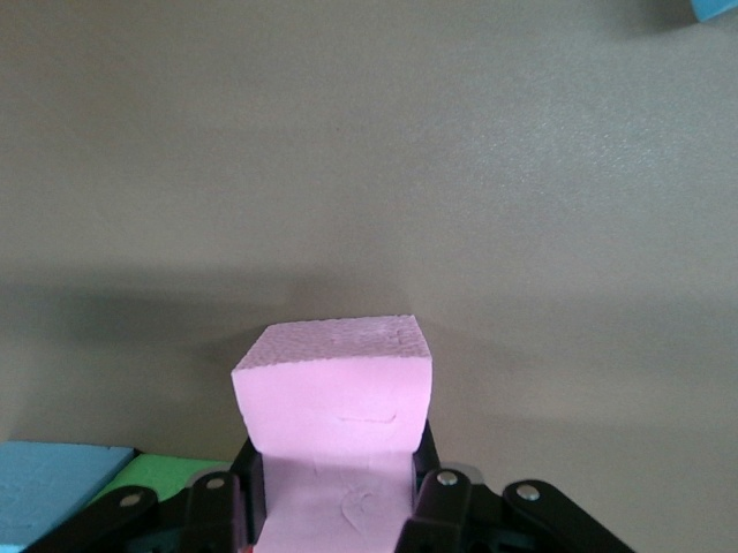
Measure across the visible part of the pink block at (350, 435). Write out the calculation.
Real size: about 4.9 cm
Opposite edges: (253, 440), (421, 433)
Size in the image = sqrt((421 - 253)^2 + (440 - 433)^2) = 168 px
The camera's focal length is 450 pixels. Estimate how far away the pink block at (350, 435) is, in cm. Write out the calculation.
Distance from the camera = focal length * real size / size in the image = 450 * 4.9 / 168 = 13.1 cm
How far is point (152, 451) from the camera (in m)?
0.197
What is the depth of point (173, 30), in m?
0.173
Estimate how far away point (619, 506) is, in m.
0.195
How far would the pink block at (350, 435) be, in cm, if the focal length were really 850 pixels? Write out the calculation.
Distance from the camera = focal length * real size / size in the image = 850 * 4.9 / 168 = 24.8 cm
